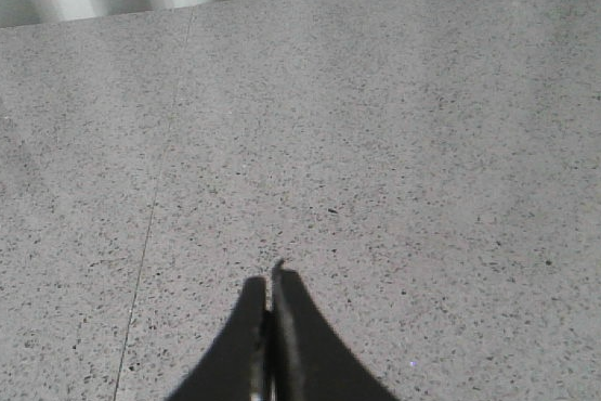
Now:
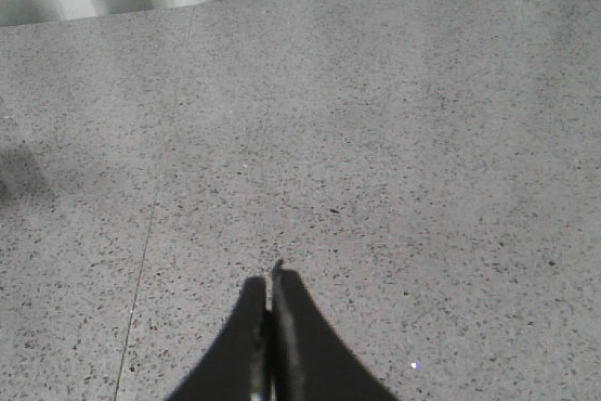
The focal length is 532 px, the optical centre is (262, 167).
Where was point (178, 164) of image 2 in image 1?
[177, 164]
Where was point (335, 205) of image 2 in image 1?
[333, 205]
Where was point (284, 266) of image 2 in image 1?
[284, 266]
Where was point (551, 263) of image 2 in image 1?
[548, 263]
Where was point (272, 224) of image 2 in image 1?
[271, 224]
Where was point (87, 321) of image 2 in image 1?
[86, 320]
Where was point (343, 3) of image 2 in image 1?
[342, 4]
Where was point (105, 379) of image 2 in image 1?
[105, 378]
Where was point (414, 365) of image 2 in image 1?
[412, 364]
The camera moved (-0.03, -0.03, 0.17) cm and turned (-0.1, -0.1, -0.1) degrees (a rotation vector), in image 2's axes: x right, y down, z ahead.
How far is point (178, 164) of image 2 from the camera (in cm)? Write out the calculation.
Match in image 1: (177, 164)
Lens distortion: small
Corrected for the turn = (177, 164) rotated by (0.1, 0.1, 0.1) degrees = (178, 163)
Parallax in y = 163 − 164 = -1 px, too small to triangulate
Depth ≈ 40.4 cm
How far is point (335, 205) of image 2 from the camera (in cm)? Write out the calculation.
Match in image 1: (333, 205)
Lens distortion: small
Corrected for the turn = (333, 205) rotated by (0.1, 0.1, 0.1) degrees = (334, 204)
Parallax in x = 334 − 335 = -1 px, too small to triangulate
Depth ≈ 35.2 cm
